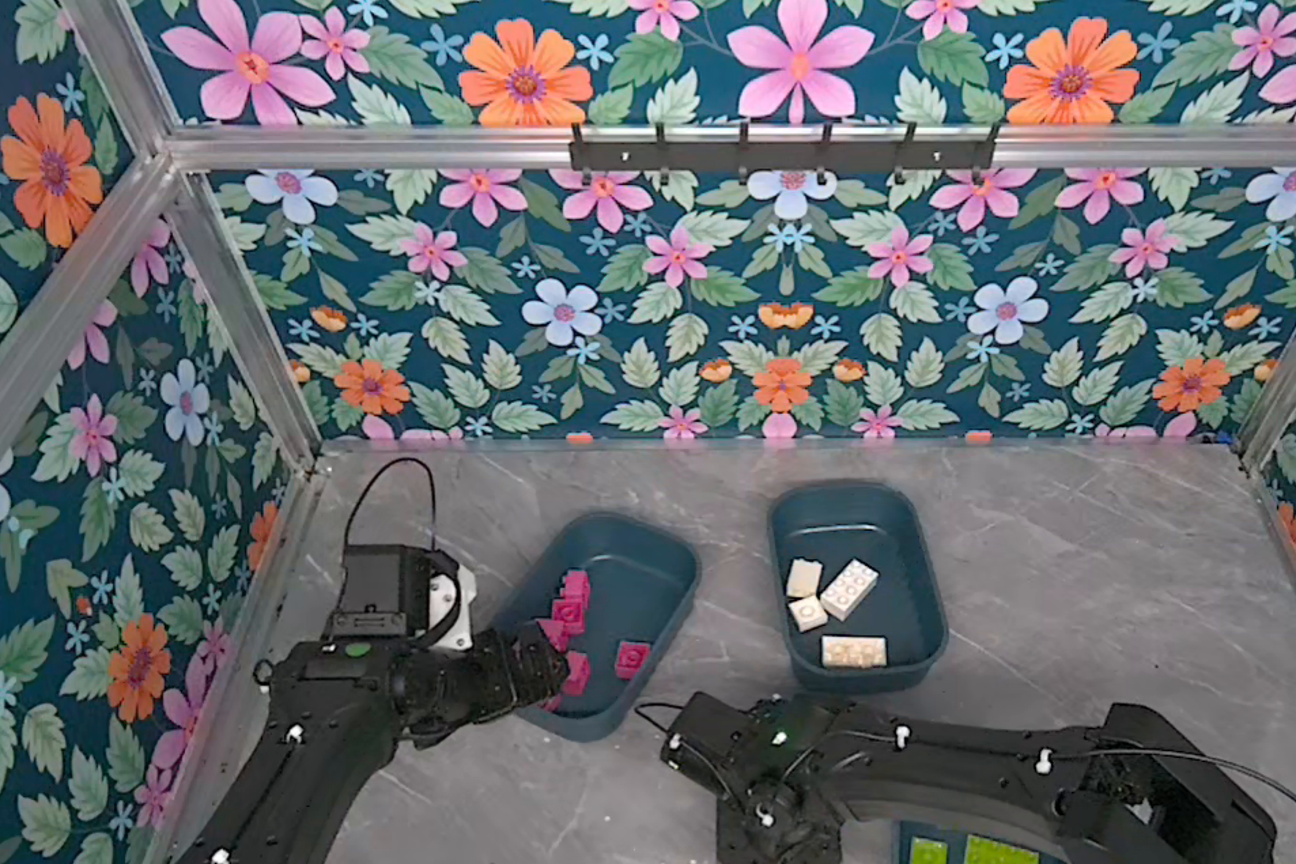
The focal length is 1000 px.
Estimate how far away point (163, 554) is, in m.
0.995
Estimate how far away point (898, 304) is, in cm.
110.7
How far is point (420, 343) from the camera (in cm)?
114.2
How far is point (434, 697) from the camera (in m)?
0.726
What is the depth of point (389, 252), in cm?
104.9
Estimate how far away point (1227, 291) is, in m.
1.099
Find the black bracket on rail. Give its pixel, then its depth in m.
(744, 158), 0.933 m
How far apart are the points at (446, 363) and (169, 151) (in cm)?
34.1
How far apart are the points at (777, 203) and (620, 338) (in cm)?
24.2
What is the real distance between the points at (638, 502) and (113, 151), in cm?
60.7
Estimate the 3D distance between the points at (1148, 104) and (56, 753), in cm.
112.9
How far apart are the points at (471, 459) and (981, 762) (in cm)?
82.5
